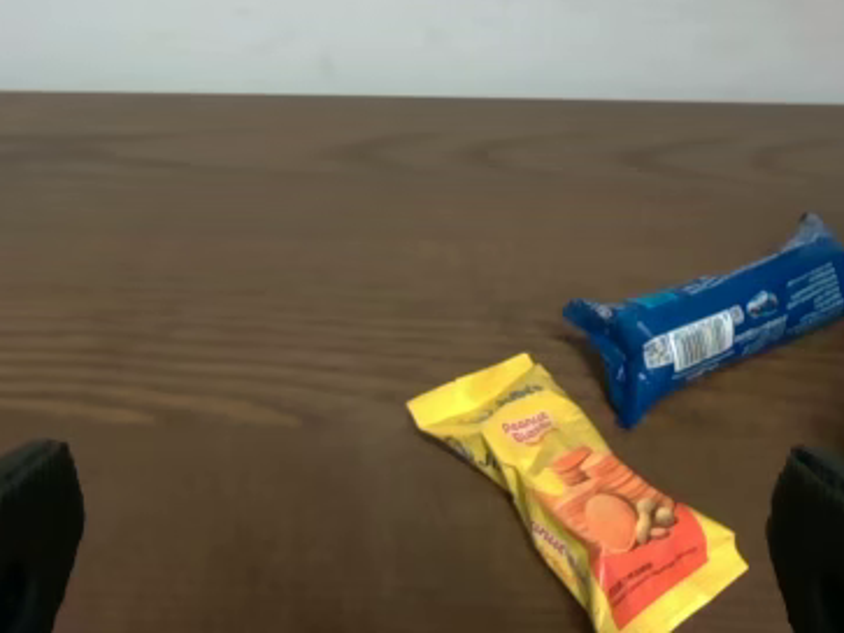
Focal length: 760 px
Query: how much distance between gripper fingers and the blue packet
Answer in centimeters. A rough figure will do. Spell it out.
Result: twenty-four centimetres
